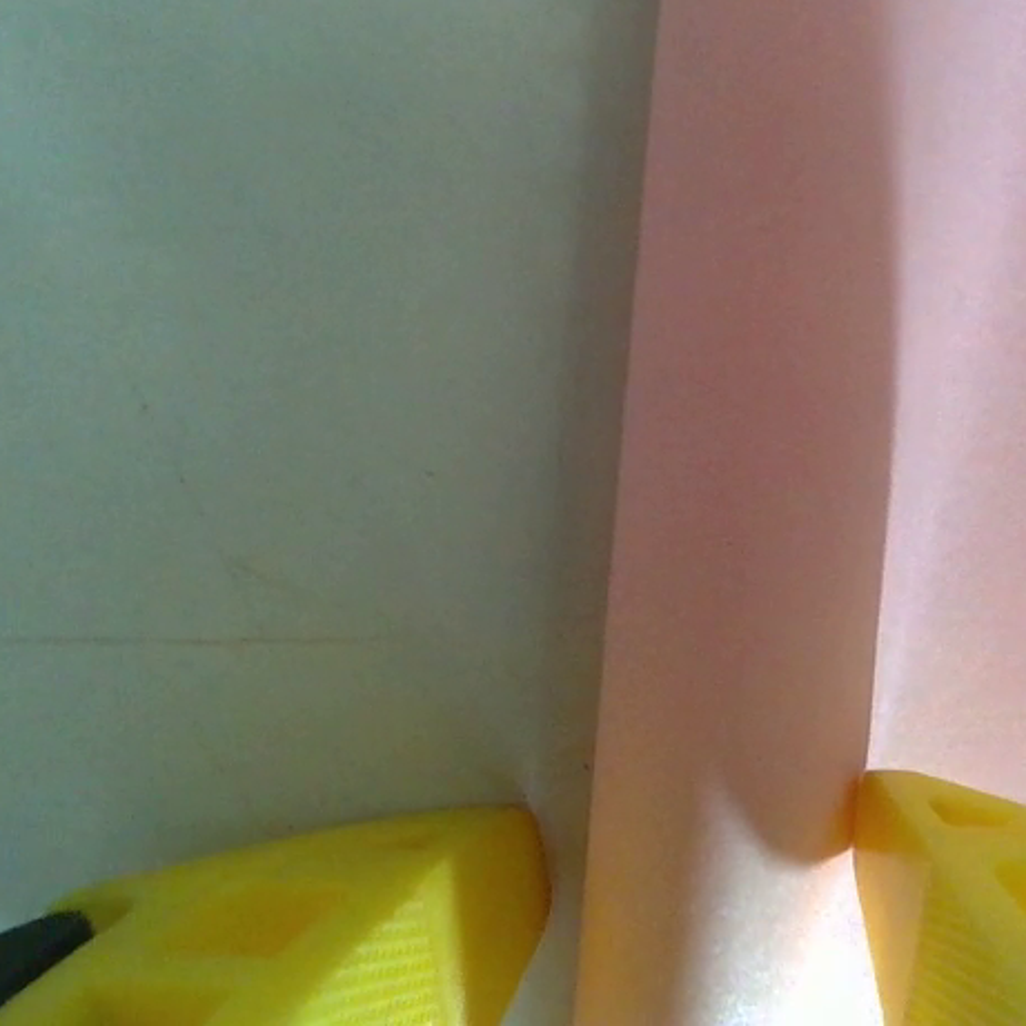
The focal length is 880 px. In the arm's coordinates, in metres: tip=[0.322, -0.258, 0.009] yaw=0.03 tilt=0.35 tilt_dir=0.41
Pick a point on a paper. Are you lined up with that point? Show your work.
Paper: at (1000, 403)
Going straight down, the gripper lands at: (658, 816)
Offset right in the picture ≈ 0.031 m
Offset up in the picture ≈ 0.044 m
Picture right, in the arm's axes = (cos(yaw), sin(yaw)) = (cos(0.03), sin(0.03)) = (1.000, 0.030)
Picture up, in the arm's axes = (-sin(yaw), cos(yaw)) = (-0.030, 1.000)
Move = offset right × picture right + offset up × picture up = 0.031 × (1.000, 0.030) + 0.044 × (-0.030, 1.000) = (0.030, 0.045) m
Goal = tip + move = (0.322, -0.258) + (0.030, 0.045) = (0.352, -0.213) m
Distance to move = √(0.030² + 0.045²) = 0.054 m
Lined up (within 0.02 m)? 0.054 ≥ 0.02, so no
